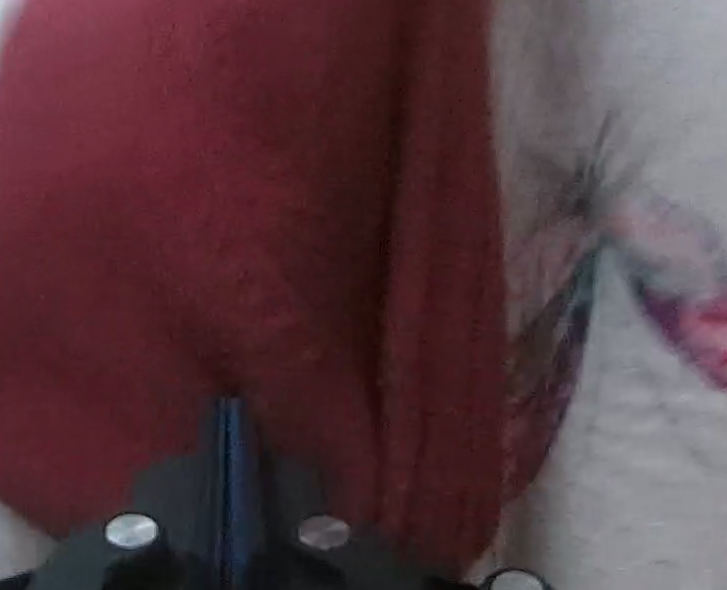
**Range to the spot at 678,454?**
10.8 cm

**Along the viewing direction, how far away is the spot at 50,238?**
12.8 cm

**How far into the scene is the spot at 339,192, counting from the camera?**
11.3 cm

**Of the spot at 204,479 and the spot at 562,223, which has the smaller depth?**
The spot at 204,479

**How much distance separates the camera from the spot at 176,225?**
11.5 cm

